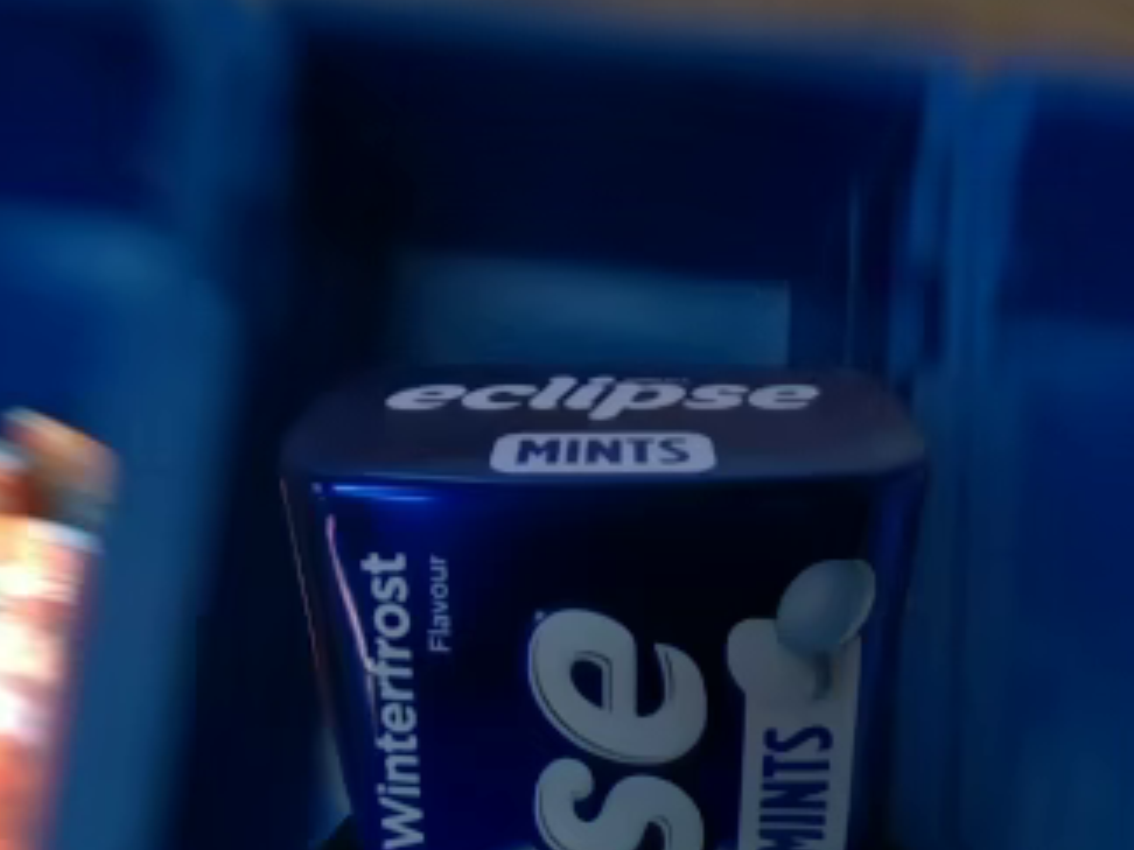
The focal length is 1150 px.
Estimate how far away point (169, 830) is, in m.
0.14
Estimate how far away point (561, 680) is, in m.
0.07
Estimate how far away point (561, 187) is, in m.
0.19
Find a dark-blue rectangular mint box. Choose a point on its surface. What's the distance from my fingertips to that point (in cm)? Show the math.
Where the fingertips would meet: at (641, 825), depth ≈ 9.9 cm
Dark-blue rectangular mint box: at (610, 708), depth ≈ 6.9 cm
Forward = object depth - fingertip depth = 6.9 - 9.9 = -3.0 cm
Right of the fingertips ≈ -0.2 cm
Down from the fingertips ≈ -1.6 cm
Total distance = sqrt(forward^2 + right^2 + down^2) = sqrt((-3.0)^2 + (-0.2)^2 + (-1.6)^2) = 3.4 cm
